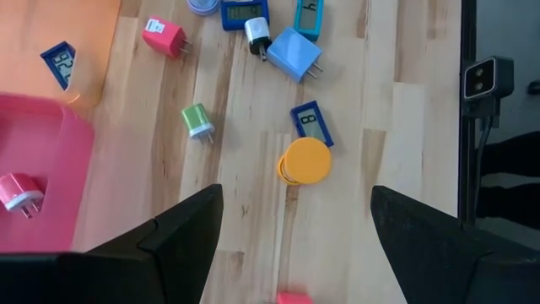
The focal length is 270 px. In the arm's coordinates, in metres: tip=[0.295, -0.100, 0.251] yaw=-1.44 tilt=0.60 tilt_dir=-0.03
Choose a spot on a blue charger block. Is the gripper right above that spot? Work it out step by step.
Blue charger block: pixel (293, 53)
Going straight down, the gripper lands at: (260, 215)
Gap right in the image ≈ 0.037 m
Gap up in the image ≈ 0.196 m
Image right, in the arm's axes = (cos(yaw), sin(yaw)) = (cos(-1.44), sin(-1.44)) = (0.130, -0.991)
Image up, in the arm's axes = (-sin(yaw), cos(yaw)) = (0.991, 0.130)
Move = gap right × image right + gap up × image up = 0.037 × (0.130, -0.991) + 0.196 × (0.991, 0.130) = (0.199, -0.011) m
New position = tip + move = (0.295, -0.100) + (0.199, -0.011) = (0.494, -0.111) m
Distance to move = √(0.199² + (-0.011)²) = 0.199 m
Lined up (within 0.02 m)? 0.199 ≥ 0.02, so no
